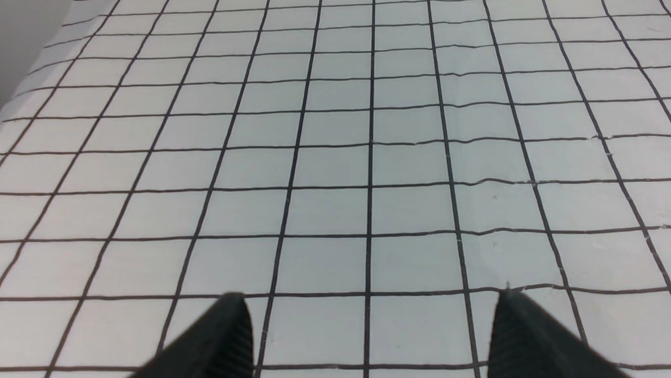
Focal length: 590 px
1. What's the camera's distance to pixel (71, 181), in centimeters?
34.8 cm
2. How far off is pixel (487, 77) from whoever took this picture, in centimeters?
40.6 cm
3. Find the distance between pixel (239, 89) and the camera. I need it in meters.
0.412 m
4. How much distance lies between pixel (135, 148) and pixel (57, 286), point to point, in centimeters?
10.6 cm
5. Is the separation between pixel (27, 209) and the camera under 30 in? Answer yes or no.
yes
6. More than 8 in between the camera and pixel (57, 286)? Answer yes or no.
yes
